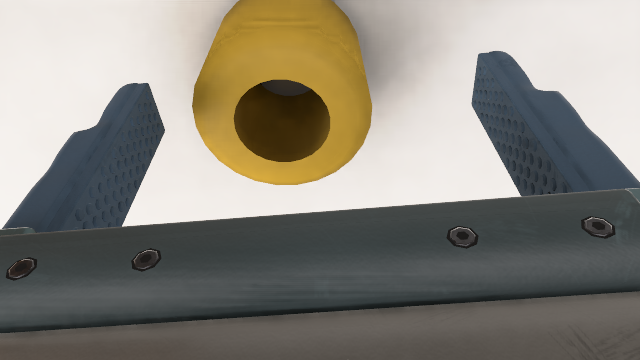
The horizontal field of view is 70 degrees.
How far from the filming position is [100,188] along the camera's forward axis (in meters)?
0.119

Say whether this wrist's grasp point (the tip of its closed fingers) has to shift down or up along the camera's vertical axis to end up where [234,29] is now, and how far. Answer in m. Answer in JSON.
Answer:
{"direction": "up", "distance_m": 0.024}

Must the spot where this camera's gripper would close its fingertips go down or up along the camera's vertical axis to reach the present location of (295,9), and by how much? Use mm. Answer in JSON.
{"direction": "up", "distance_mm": 33}

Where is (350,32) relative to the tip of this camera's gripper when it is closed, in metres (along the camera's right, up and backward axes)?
(0.015, 0.029, -0.025)

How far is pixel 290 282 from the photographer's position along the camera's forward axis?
0.068 metres

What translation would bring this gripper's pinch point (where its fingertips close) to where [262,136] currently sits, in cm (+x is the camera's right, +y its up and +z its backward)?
(-2.2, -1.2, -3.0)

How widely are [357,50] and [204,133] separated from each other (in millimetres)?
68

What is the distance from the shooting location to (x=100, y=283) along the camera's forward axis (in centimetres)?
7.1

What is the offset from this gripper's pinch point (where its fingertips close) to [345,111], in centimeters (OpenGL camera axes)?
(1.2, -0.5, -0.7)

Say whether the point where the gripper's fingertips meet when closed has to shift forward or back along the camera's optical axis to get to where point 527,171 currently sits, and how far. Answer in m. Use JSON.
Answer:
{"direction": "back", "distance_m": 0.043}

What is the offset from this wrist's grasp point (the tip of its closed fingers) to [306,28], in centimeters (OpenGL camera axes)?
(-0.2, 2.2, 0.3)

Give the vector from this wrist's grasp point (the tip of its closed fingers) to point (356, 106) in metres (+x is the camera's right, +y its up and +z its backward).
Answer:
(0.016, -0.004, -0.006)

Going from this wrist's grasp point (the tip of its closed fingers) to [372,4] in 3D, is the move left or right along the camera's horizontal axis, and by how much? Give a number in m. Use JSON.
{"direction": "right", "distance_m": 0.025}

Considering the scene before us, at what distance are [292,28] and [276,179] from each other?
6.1 centimetres

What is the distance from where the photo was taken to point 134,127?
143mm

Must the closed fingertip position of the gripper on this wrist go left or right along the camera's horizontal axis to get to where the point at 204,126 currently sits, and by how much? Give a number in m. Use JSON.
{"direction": "left", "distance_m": 0.041}

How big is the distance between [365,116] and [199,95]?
0.061m

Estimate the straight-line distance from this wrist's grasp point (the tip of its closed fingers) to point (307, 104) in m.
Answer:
0.052

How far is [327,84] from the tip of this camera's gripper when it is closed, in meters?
0.006

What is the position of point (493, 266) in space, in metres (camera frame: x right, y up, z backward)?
(0.025, -0.013, -0.067)
